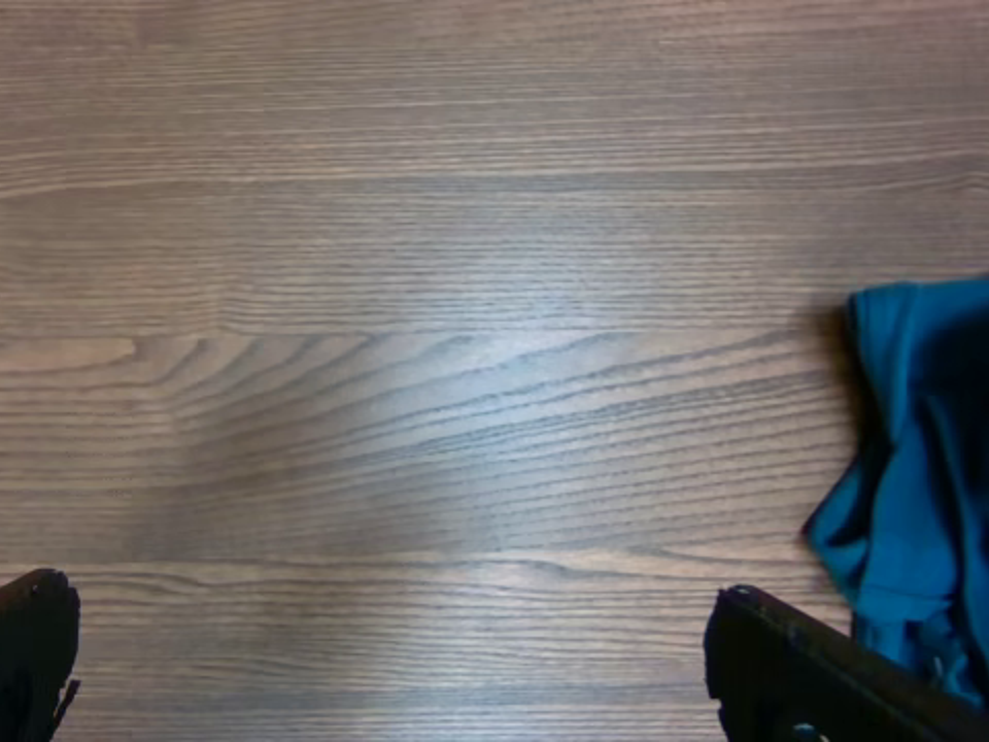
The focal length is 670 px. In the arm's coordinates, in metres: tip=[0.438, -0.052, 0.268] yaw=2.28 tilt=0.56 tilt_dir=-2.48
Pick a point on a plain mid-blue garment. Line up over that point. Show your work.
Plain mid-blue garment: at (934, 522)
Where the gripper would land: (380, 484)
Offset right in the image ≈ 0.286 m
Offset up in the image ≈ -0.015 m
Image right, in the arm's axes = (cos(yaw), sin(yaw)) = (cos(2.28), sin(2.28)) = (-0.651, 0.759)
Image up, in the arm's axes = (-sin(yaw), cos(yaw)) = (-0.759, -0.651)
Move = offset right · image right + offset up · image up = 0.286 · (-0.651, 0.759) + (-0.015) · (-0.759, -0.651) = (-0.175, 0.227) m
Target = tip + move = (0.438, -0.052) + (-0.175, 0.227) = (0.263, 0.175) m
Length of the move = √((-0.175)² + 0.227²) = 0.287 m
Lined up before moving (within 0.02 m)? 0.287 ≥ 0.02, so no
